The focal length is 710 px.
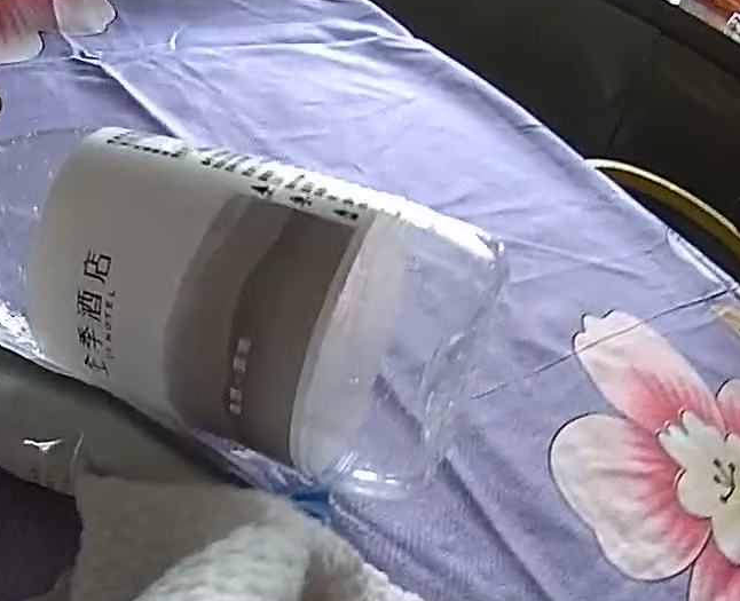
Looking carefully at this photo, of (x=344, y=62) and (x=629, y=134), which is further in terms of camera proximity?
(x=629, y=134)

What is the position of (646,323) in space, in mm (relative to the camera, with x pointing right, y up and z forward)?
(120, -5, 289)

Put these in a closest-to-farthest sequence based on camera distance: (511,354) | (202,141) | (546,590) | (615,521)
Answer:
(546,590), (615,521), (511,354), (202,141)

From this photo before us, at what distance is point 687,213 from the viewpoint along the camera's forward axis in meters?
0.571

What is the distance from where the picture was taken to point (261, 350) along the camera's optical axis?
12.9 centimetres

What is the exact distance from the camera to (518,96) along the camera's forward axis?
867 mm

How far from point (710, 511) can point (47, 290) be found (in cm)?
21.5

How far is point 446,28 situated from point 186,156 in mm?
803

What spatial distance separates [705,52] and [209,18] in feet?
1.926

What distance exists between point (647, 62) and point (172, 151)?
76.5 cm

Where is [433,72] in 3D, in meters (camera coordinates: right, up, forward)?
(0.044, 0.144, 0.428)

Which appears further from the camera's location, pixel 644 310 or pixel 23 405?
pixel 644 310

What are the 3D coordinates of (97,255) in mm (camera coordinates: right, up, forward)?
(-56, 11, 140)

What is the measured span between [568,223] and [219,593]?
0.281 metres

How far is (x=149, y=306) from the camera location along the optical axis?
0.449 feet

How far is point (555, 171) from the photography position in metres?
0.374

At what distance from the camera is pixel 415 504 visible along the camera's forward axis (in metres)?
0.178

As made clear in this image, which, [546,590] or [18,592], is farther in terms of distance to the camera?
[546,590]

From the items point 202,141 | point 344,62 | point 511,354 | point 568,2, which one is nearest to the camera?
point 511,354

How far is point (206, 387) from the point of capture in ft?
0.446

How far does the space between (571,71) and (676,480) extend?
70.3 cm

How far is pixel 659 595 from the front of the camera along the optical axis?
181mm

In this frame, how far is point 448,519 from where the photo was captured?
0.178 metres
